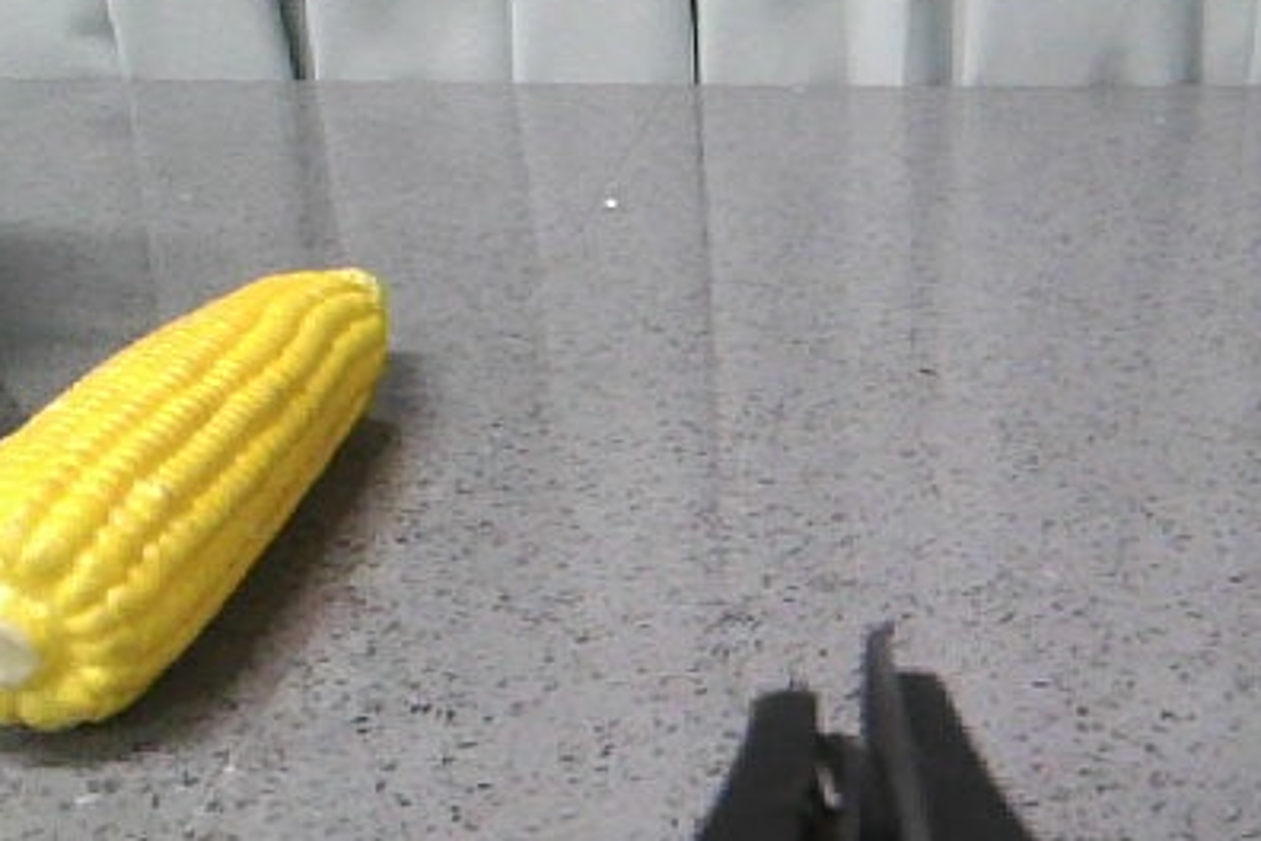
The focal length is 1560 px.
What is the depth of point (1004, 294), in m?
0.49
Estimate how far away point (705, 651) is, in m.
0.30
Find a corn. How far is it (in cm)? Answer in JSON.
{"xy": [58, 571], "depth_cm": 26.5}
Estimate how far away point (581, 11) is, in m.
0.76
